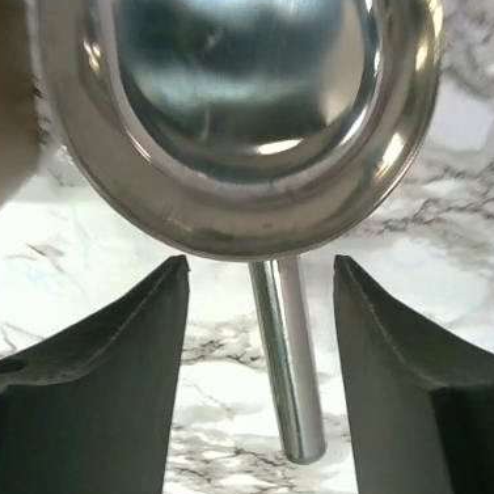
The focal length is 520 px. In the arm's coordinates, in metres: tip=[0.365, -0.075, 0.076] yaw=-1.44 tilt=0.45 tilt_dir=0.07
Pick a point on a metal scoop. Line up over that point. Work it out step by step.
Metal scoop: pixel (241, 33)
Where the gripper would land: (260, 239)
Gap right in the image ≈ -0.005 m
Gap up in the image ≈ 0.059 m
Image right, in the arm's axes = (cos(yaw), sin(yaw)) = (cos(-1.44), sin(-1.44)) = (0.130, -0.991)
Image up, in the arm's axes = (-sin(yaw), cos(yaw)) = (0.991, 0.130)
Move = gap right × image right + gap up × image up = -0.005 × (0.130, -0.991) + 0.059 × (0.991, 0.130) = (0.058, 0.013) m
New position = tip + move = (0.365, -0.075) + (0.058, 0.013) = (0.423, -0.062) m
Length of the move = √(0.058² + 0.013²) = 0.059 m
Lined up before moving (within 0.02 m)? 0.059 ≥ 0.02, so no
